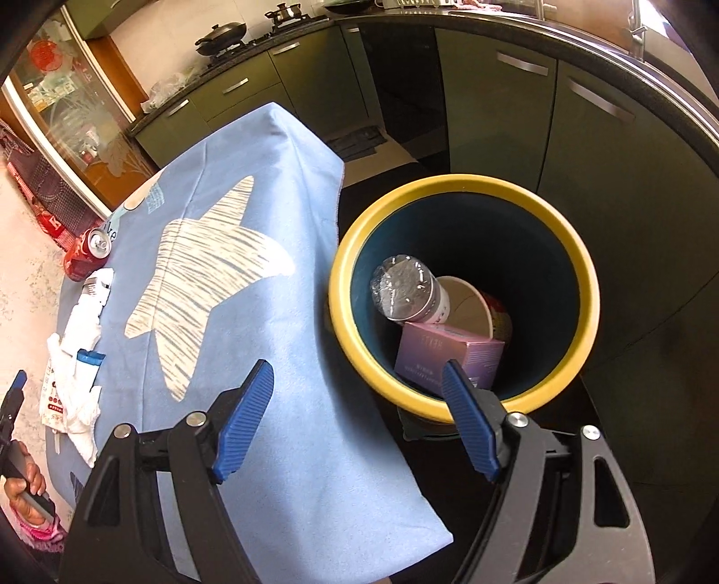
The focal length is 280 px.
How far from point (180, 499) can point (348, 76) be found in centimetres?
169.5

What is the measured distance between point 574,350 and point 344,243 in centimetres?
21.0

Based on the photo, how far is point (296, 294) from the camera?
7.85 inches

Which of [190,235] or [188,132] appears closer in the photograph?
[190,235]

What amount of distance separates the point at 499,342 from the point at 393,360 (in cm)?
10.9

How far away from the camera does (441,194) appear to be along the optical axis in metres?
0.261

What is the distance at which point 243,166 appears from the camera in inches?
11.36

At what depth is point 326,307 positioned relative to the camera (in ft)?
0.789

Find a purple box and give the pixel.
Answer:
(450, 355)

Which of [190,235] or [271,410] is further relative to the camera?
[190,235]

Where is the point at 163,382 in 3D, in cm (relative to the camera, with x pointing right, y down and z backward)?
(-15.4, 7.0, -17.3)

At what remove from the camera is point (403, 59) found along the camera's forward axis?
2.264 ft

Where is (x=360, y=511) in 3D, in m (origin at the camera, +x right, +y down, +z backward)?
(0.003, 0.145, -0.142)

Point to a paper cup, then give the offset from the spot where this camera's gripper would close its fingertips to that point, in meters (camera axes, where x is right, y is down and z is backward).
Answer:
(479, 310), offset (0.133, -0.019, -0.150)

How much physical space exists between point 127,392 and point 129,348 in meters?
0.046

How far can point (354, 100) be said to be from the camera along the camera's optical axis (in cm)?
132.9

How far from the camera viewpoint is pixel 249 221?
0.231 m

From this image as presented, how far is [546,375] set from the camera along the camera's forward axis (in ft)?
0.530

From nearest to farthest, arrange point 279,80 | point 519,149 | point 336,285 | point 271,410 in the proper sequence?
point 271,410 < point 336,285 < point 519,149 < point 279,80

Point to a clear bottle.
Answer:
(407,288)
